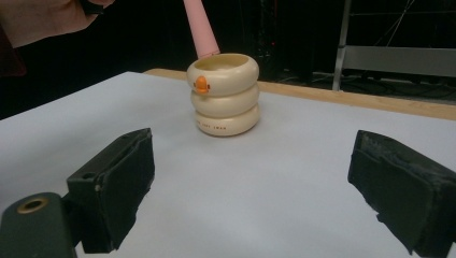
Q: What depth does the camera see the cream holder near (222, 75) at, in centimetres? Just the number.
A: 29
Q: distance from camera to the small orange beak near (201, 86), in centimetres? Just the number.
A: 30
Q: How wide must the gripper open to fit around the cream holder near (222, 75), in centimetres? Just the number.
A: 9
